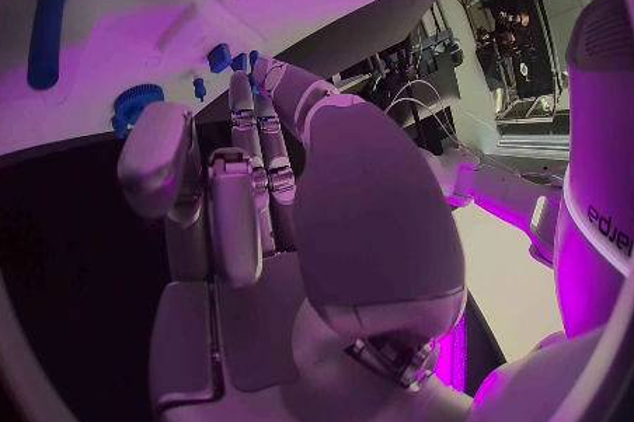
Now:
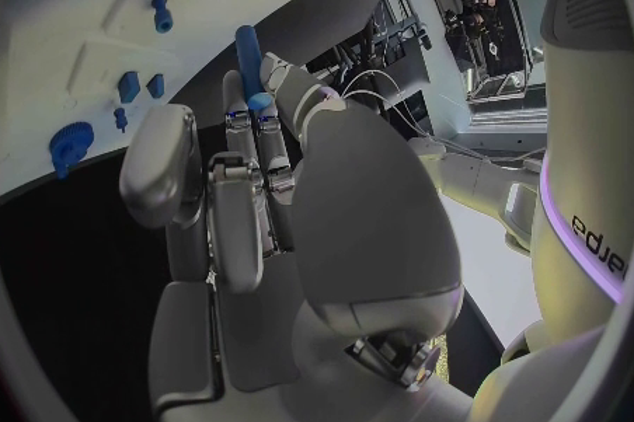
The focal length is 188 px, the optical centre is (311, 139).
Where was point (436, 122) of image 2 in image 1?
[463, 141]
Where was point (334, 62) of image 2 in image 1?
[367, 70]
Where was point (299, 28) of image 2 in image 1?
[357, 33]
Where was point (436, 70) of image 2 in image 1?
[467, 87]
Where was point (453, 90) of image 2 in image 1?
[482, 109]
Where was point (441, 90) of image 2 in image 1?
[469, 108]
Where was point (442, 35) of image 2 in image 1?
[473, 52]
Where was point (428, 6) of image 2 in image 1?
[461, 21]
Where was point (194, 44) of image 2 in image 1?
[280, 32]
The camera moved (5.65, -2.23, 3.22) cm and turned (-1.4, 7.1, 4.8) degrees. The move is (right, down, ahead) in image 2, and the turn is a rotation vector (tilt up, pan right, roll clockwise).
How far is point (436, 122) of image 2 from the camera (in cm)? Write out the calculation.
In image 1: (463, 141)
Lens distortion: too large to triangulate
Depth by eye: about 294.6 cm
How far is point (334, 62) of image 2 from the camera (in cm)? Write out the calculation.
In image 1: (367, 70)
Lens distortion: too large to triangulate
Depth by eye: about 162.6 cm
